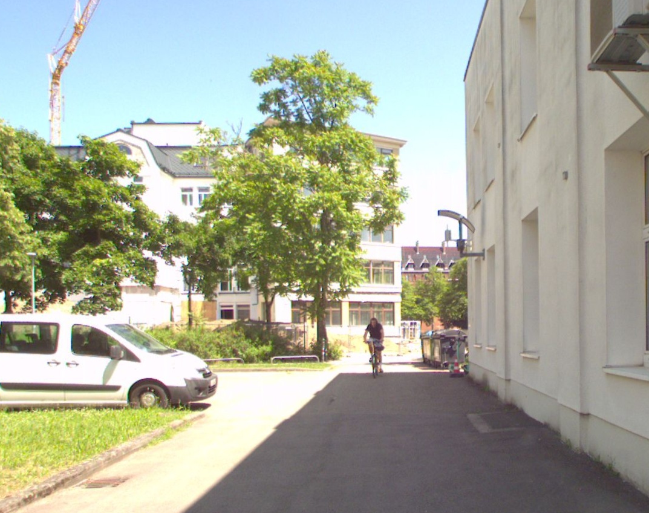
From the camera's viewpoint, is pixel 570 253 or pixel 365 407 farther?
pixel 365 407

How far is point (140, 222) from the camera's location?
29119mm

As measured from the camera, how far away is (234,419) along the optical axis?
1026 centimetres

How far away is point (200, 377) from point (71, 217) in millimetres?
20970

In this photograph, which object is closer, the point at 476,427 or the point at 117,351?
the point at 476,427

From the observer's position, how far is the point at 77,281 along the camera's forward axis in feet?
86.8

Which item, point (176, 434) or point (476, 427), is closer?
point (476, 427)

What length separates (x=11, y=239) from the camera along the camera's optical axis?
25929mm

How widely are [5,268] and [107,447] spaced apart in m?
20.6

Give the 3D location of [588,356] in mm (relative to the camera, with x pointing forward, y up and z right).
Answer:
(6092, -1090, 2981)

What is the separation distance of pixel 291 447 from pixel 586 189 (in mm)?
4853

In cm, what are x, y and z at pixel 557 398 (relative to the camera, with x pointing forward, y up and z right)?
(696, -177, 300)

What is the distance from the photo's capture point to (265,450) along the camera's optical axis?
7542mm

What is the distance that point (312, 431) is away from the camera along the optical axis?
874cm

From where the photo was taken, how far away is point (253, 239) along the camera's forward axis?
27952 mm

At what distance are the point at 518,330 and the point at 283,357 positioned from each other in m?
15.0

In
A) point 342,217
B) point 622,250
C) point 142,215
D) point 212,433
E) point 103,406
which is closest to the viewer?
point 622,250

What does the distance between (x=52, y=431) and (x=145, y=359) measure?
2947mm

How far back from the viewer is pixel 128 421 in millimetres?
9487

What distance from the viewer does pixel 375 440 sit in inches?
307

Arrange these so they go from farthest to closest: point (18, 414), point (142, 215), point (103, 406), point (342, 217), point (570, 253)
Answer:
point (142, 215) > point (342, 217) > point (103, 406) > point (18, 414) > point (570, 253)

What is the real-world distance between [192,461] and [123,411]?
371 cm

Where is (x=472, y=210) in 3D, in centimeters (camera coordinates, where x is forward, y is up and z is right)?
(1583, 124, 413)
